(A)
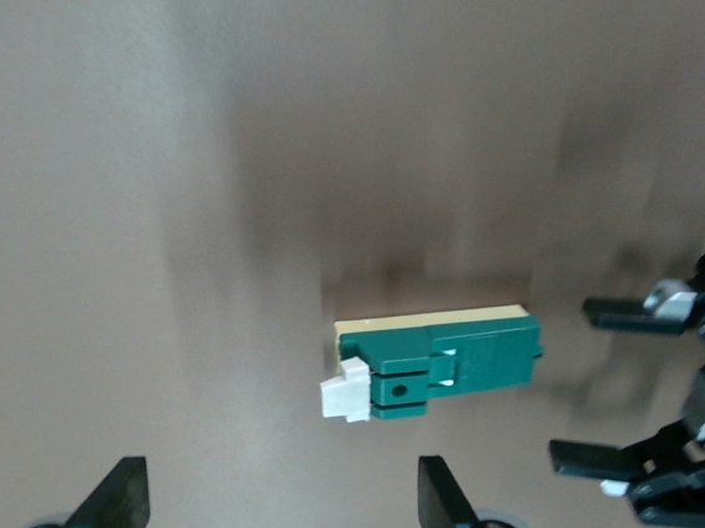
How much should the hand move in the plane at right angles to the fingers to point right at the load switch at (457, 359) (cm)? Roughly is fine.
Jog 10 cm to the right and 1 cm up.

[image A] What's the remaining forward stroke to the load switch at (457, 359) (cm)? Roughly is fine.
12 cm in the pointing direction.

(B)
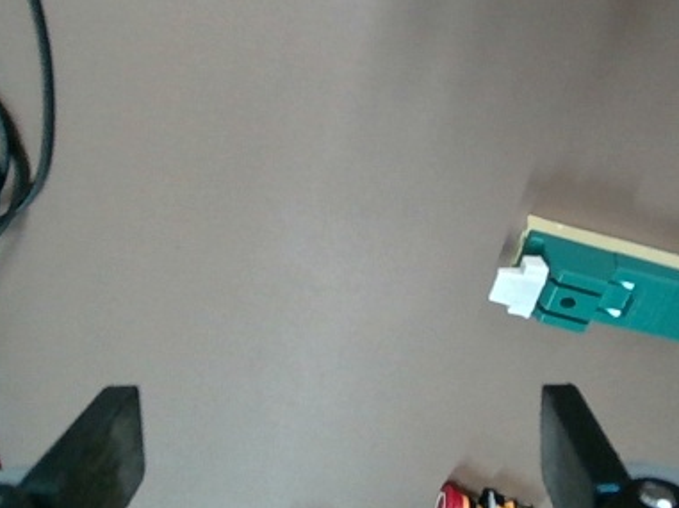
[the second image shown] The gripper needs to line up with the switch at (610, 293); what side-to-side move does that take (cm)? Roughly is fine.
Something like 14 cm to the right.

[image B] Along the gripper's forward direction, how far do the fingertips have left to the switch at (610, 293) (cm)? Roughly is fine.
23 cm along the approach axis.

